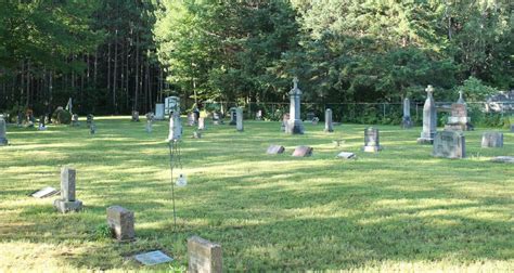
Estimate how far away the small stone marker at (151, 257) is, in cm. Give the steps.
Edges: (133, 256), (173, 259)
True size across the view ≈ 38.6 cm
Apparent size = √((173 − 133)² + (259 − 256)²) = 40 px
Focal length ≈ 550 px
Depth = focal length × true size ÷ apparent size = 550 × 38.6 ÷ 40 = 530.8 cm
